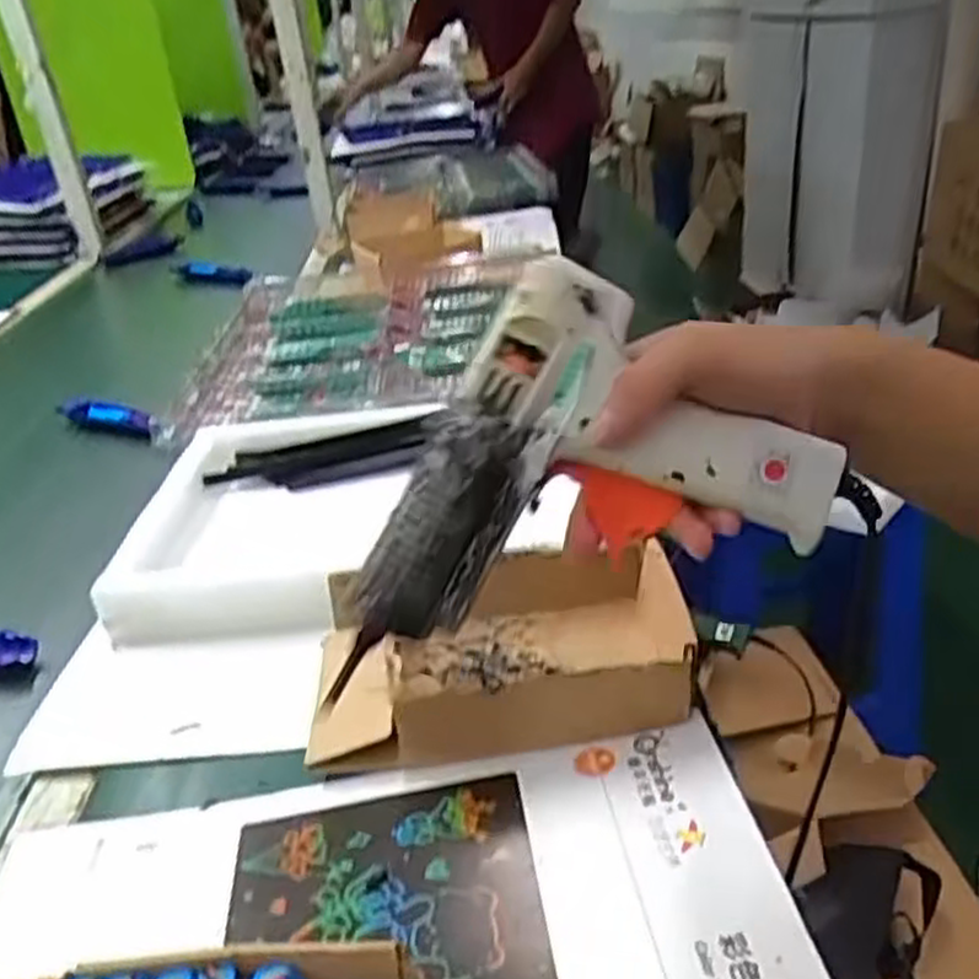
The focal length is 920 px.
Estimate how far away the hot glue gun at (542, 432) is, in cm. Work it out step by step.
Opposite edges: (581, 267), (326, 707)
Actual size ≈ 21.5 cm
Size in pixels = √((581 − 326)² + (707 − 267)²) = 509 px
Distance from the camera = focal length × actual size ÷ size in pixels = 920 × 21.5 ÷ 509 = 38.9 cm
